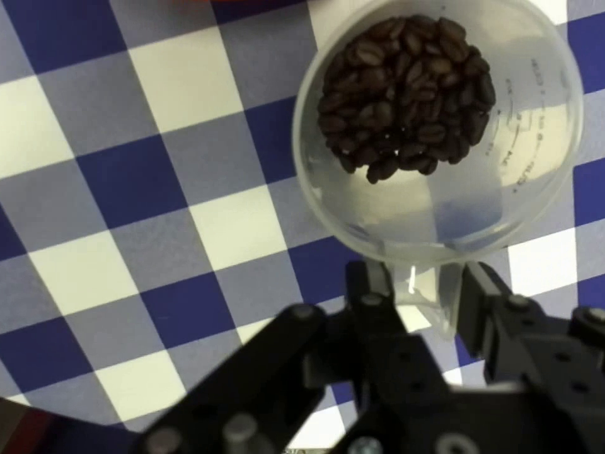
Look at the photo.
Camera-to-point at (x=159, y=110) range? 23.6 cm from the camera.
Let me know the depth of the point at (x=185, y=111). The depth is 23.8 cm.
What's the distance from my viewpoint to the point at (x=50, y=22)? It's roughly 21.7 cm from the lens.
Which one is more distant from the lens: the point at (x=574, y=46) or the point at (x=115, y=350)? The point at (x=115, y=350) is more distant.
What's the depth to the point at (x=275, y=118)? The depth is 24.4 cm.
